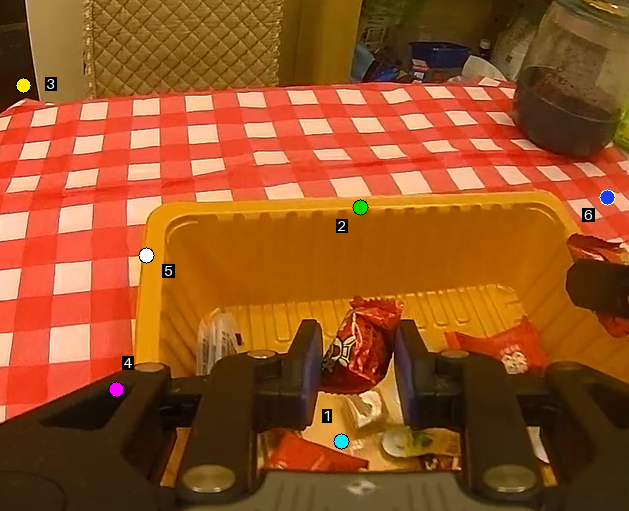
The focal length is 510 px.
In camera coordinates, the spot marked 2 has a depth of 30.8cm.
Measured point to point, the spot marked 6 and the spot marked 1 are 37.3cm apart.
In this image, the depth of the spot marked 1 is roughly 26.8cm.
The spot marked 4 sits 9.1cm from the camera.
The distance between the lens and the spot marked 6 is 45.6cm.
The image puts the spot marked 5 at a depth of 26.6cm.
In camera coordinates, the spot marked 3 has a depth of 196.6cm.
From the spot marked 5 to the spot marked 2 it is 12.9cm.
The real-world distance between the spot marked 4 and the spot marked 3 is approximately 240.5cm.
